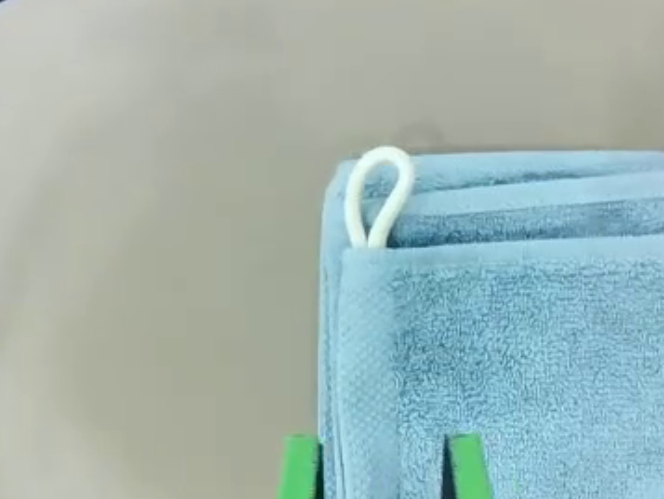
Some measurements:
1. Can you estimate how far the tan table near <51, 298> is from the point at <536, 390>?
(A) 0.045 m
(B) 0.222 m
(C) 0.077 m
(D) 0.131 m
(B)
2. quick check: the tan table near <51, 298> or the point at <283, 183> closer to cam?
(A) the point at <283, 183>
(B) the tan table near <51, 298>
(A)
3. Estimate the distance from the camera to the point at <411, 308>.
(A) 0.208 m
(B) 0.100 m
(A)
